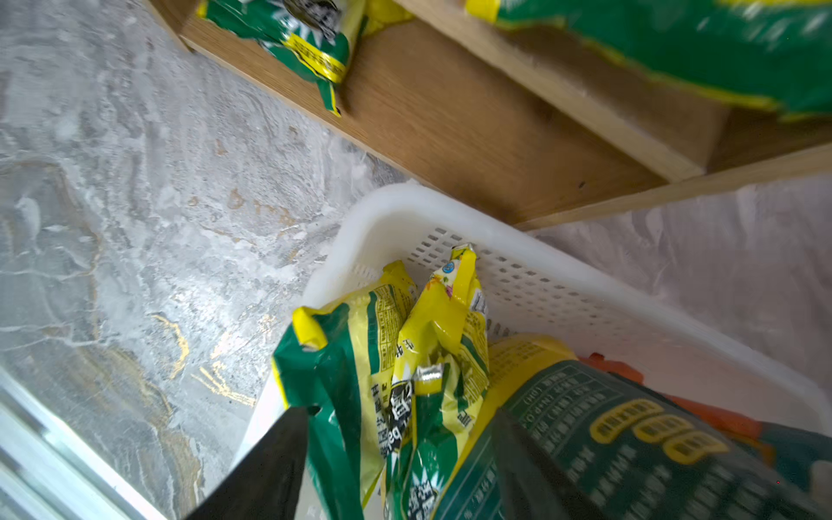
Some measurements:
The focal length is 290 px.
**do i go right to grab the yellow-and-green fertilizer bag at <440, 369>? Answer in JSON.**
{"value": true}

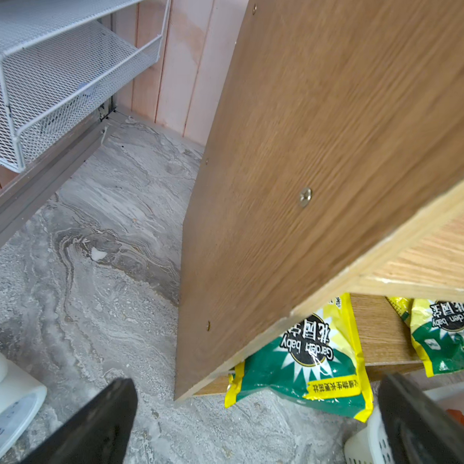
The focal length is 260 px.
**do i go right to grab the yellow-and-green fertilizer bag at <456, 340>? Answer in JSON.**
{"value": true}

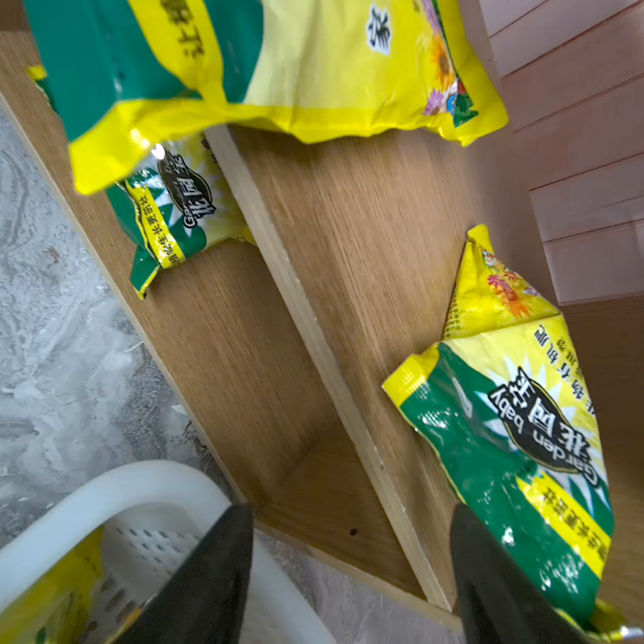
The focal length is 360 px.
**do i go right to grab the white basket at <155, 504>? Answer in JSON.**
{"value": false}

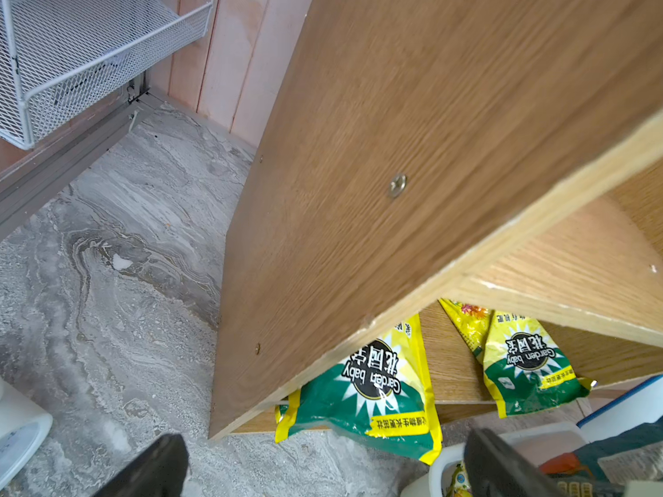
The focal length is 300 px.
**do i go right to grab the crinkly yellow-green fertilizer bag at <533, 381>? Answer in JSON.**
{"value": true}

